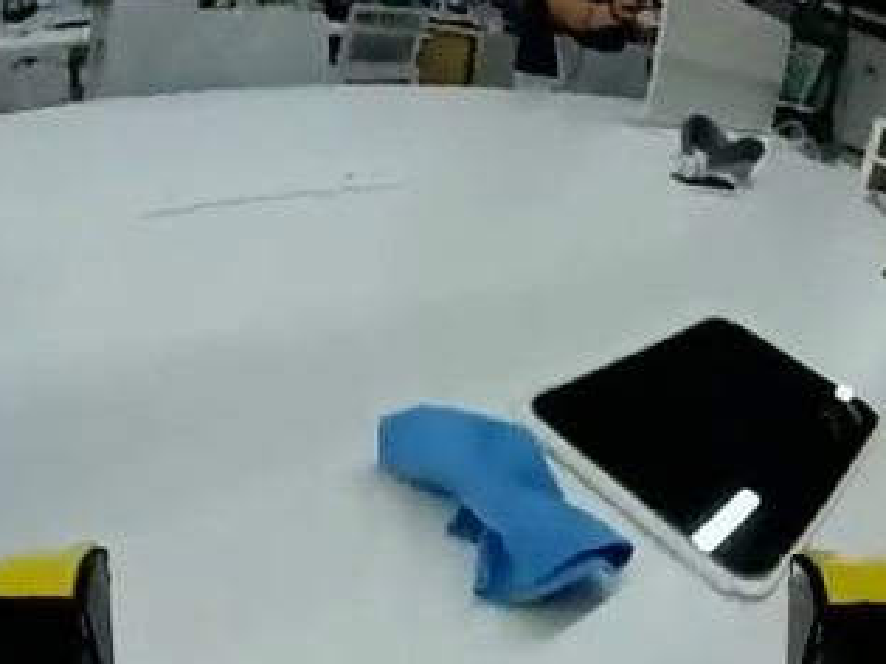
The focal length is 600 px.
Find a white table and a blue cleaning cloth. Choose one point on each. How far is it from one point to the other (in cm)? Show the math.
White table: at (82, 358), depth ≈ 32.1 cm
Blue cleaning cloth: at (496, 496), depth ≈ 24.3 cm
Offset in the image plane ≈ 25.1 cm
Depth offset = 32.1 − 24.3 = 7.8 cm
Distance = √(offset in the image plane² + depth offset²) = √(25.1² + 7.8²) = 26.3 cm
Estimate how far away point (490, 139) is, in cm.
94.0
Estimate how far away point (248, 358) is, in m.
0.346
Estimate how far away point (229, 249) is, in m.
0.473
